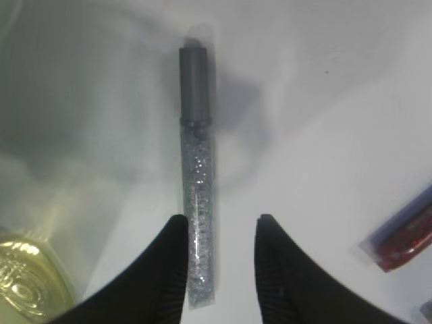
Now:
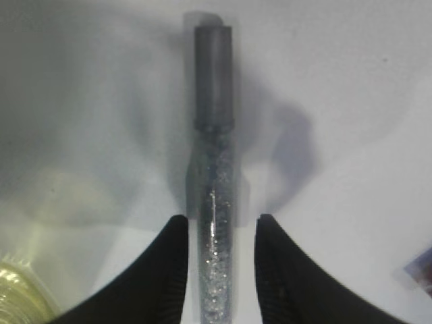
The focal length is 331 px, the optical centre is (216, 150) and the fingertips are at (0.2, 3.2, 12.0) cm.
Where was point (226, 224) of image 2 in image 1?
[207, 203]
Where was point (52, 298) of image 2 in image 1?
[64, 269]
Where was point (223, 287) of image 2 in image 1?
[205, 256]
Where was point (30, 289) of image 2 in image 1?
[46, 261]
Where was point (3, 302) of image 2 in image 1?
[23, 270]
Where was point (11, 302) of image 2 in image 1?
[31, 271]
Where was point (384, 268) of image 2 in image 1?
[342, 244]
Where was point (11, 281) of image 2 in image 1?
[31, 253]
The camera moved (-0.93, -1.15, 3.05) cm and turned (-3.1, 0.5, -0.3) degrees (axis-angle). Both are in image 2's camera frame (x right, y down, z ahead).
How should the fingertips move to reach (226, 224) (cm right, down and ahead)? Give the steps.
Same point in image 1: (207, 203)
Lens distortion: small
Without the rotation = (207, 203) rotated by (3.1, -0.5, 0.3) degrees = (204, 185)
Shift in y = 185 − 224 = -39 px
Pixels from centre = 185 − 150 = 35 px
Depth = (focal length × move down − pixels from centre × move ahead) / shift = (331 × (-1.15) − 35 × 3.05) / (-39) = (-380.65 − 106.75) / (-39) = -487.4 / (-39) = 12.5 cm
Right of the camera = (x − centre x) × depth / focal length = (226 − 216) × 12.5 / 331 = 0.4 cm
Down from the camera = (y − centre y) × depth / focal length = (224 − 150) × 12.5 / 331 = 2.8 cm
Offset = (right, down, depth) − fingertips = (0.4, 2.8, 12.5) − (0.2, 3.2, 12.0) = (0.2, -0.4, 0.5) cm
If I closed now, would that point be between the fingertips? maybe
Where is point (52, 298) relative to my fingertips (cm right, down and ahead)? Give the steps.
Same point in image 1: (64, 269)
Lens distortion: small
Without the rotation = (64, 269) rotated by (3.1, -0.5, 0.3) degrees = (63, 249)
Shift in y = 249 − 298 = -49 px
Pixels from centre = 249 − 150 = 99 px
Depth = (focal length × move down − pixels from centre × move ahead) / shift = (331 × (-1.15) − 99 × 3.05) / (-49) = (-380.65 − 301.95) / (-49) = -682.6 / (-49) = 13.9 cm
Right of the camera = (x − centre x) × depth / focal length = (52 − 216) × 13.9 / 331 = -6.9 cm
Down from the camera = (y − centre y) × depth / focal length = (298 − 150) × 13.9 / 331 = 6.2 cm
Offset = (right, down, depth) − fingertips = (-6.9, 6.2, 13.9) − (0.2, 3.2, 12.0) = (-7.1, 3.0, 1.9) cm
If I closed now, would that point be between the fingertips? no
